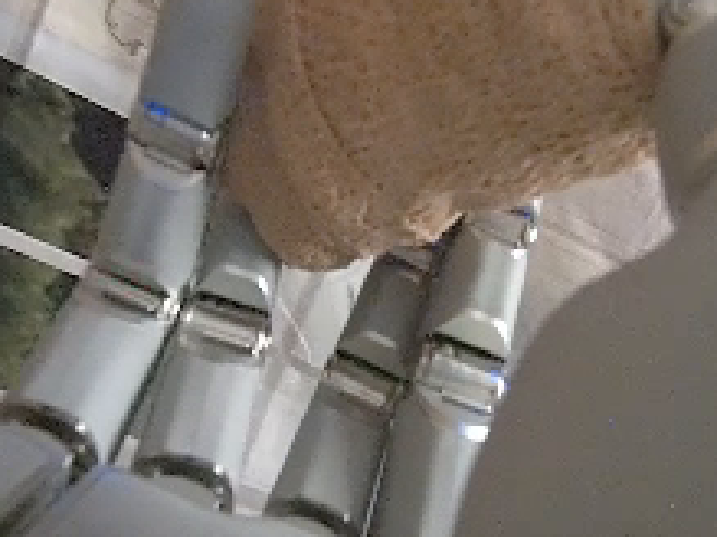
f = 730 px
which nearer pixel (37,266) or the bunched wrap at (450,14): bunched wrap at (450,14)
pixel (306,217) distance to camera (centimetres): 12.1
3D distance between the bunched wrap at (450,14) and pixel (306,217) (centimetres): 3.7
pixel (63,112) to pixel (191,191) dist (centimetres): 34.8
farther target (pixel (37,191), pixel (191,191)): pixel (37,191)
pixel (237,31) distance from lens (centimetres): 11.7
pixel (63,112) depth beyond pixel (532,148) (centimetres): 31.8
